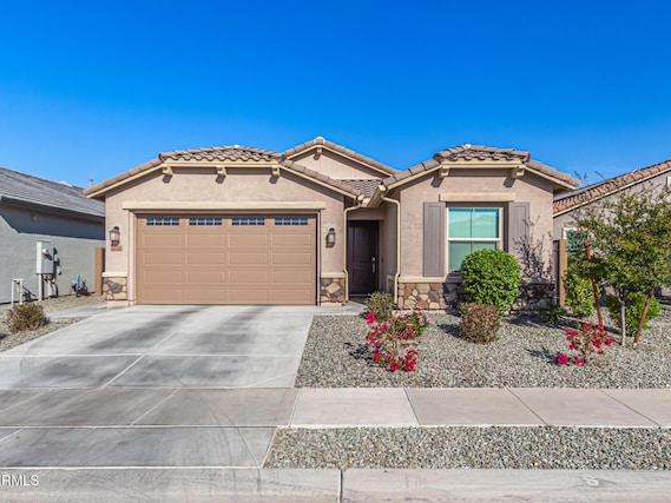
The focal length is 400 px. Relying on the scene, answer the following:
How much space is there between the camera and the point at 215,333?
7663 mm

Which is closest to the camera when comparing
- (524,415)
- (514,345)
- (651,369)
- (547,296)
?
(524,415)

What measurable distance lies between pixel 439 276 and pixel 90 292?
12.6 m

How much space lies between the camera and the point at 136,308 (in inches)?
411

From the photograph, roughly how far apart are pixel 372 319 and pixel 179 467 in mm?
3407

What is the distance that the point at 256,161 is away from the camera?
35.1 ft

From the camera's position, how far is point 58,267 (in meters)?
13.3

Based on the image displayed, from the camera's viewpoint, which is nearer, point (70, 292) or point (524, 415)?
point (524, 415)

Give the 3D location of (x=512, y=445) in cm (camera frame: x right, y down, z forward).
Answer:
(160, 176, 363)

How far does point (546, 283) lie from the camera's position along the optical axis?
9.65 meters

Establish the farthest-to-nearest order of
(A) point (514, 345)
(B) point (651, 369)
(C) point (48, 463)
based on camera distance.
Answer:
(A) point (514, 345), (B) point (651, 369), (C) point (48, 463)

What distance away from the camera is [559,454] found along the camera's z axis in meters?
3.50

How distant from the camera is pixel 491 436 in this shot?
382 centimetres

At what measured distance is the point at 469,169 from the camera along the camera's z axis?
32.0 feet

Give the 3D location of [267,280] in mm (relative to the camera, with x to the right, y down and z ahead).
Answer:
(-1864, 801, 10885)

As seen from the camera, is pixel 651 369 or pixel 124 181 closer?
pixel 651 369

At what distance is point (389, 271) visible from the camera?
36.3ft

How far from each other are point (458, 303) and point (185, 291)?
7.14 metres

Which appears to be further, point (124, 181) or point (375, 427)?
point (124, 181)

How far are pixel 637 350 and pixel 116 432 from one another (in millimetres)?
7850

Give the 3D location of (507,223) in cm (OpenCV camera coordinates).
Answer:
(416, -69, 970)

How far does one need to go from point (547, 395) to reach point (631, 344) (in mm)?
3418

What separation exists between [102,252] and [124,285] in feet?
14.7
